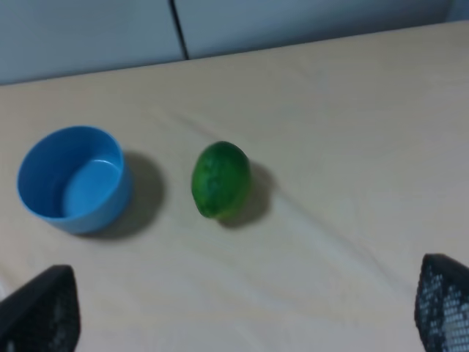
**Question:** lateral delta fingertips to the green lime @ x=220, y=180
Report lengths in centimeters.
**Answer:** 1.5 centimetres to the left

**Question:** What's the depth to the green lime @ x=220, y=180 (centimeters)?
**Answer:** Approximately 43.2 centimetres

